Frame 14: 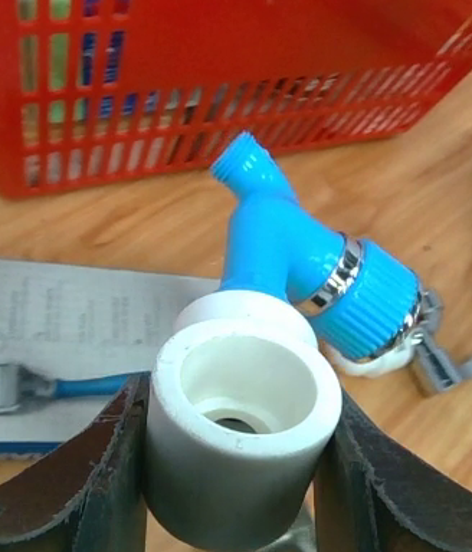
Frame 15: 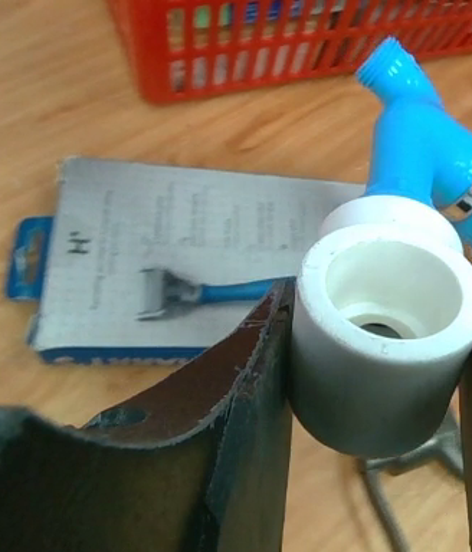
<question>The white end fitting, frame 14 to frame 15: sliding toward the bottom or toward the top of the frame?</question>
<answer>toward the top</answer>
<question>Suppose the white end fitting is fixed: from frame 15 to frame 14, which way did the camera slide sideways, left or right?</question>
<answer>right</answer>
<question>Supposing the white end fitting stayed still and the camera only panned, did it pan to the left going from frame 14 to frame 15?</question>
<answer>yes</answer>
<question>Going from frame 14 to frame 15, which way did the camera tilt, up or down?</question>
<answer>down</answer>
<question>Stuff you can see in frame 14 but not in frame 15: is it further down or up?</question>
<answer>up</answer>
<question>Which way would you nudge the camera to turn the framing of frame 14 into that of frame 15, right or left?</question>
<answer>left</answer>
